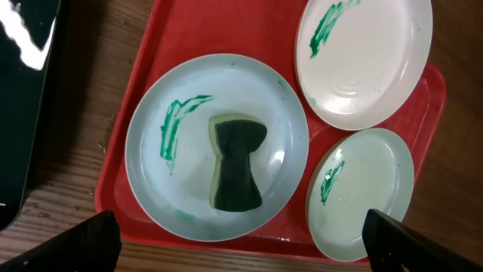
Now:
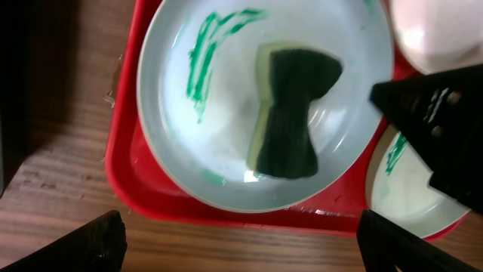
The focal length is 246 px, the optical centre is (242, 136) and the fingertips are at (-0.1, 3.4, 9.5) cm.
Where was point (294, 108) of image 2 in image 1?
[237, 160]
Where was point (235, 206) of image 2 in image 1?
[201, 237]
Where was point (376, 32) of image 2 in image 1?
[291, 101]
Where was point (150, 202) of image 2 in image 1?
[128, 230]
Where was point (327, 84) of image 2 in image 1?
[258, 141]
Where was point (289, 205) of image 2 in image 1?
[244, 233]
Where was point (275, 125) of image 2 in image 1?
[225, 173]
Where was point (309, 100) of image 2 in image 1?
[247, 153]
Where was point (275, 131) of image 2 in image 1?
[225, 177]
